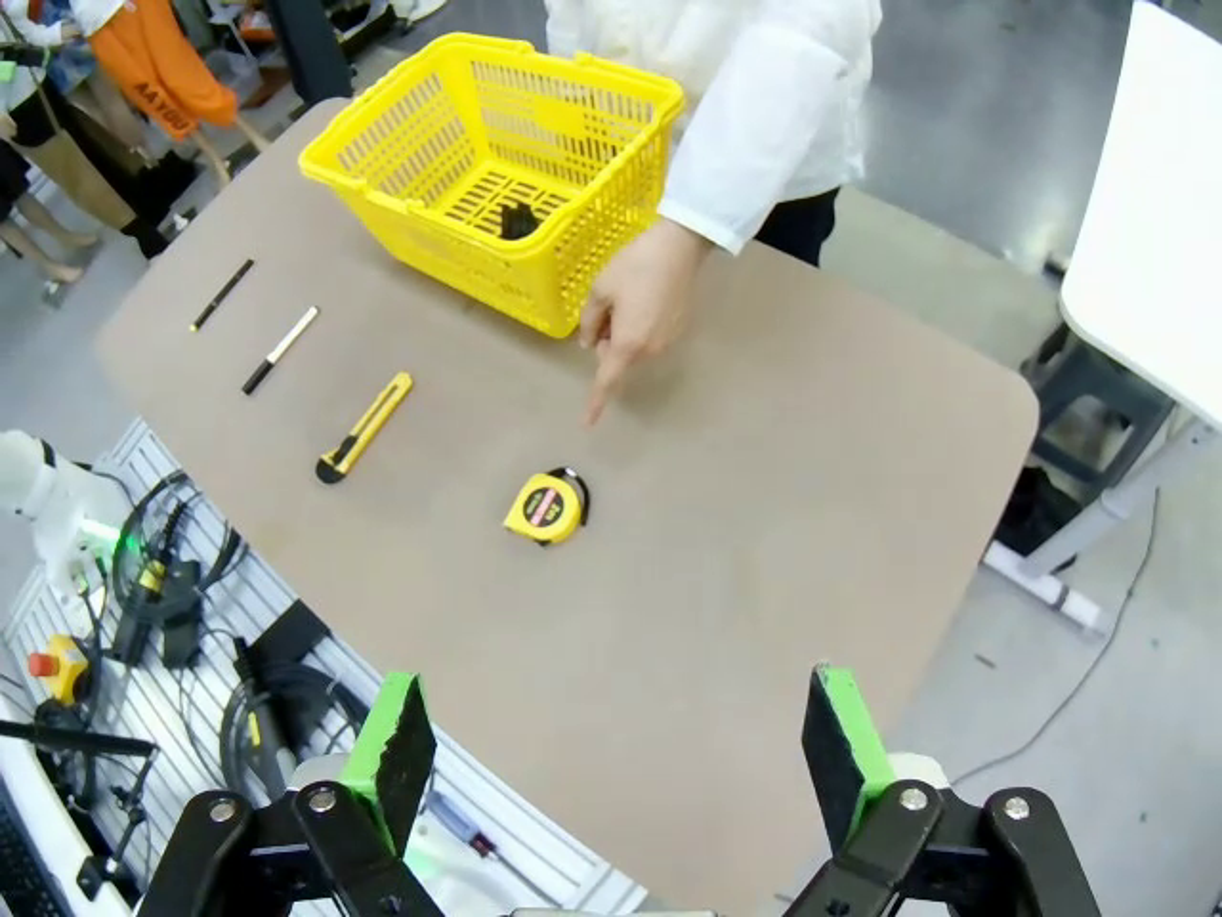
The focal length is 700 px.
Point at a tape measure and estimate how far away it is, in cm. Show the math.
Location: (548, 511)
Endpoints: (522, 490), (587, 522)
Span in pixels = sqrt((587 - 522)^2 + (522 - 490)^2) = 72 px
Real span: about 6.6 cm
Distance from the camera = focal length * real span / span in pixels = 700 * 6.6 / 72 = 64.2 cm
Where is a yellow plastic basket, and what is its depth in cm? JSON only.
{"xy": [482, 125], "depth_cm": 79.4}
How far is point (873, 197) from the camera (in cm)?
189.8
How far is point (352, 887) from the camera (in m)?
0.07
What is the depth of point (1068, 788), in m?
1.20
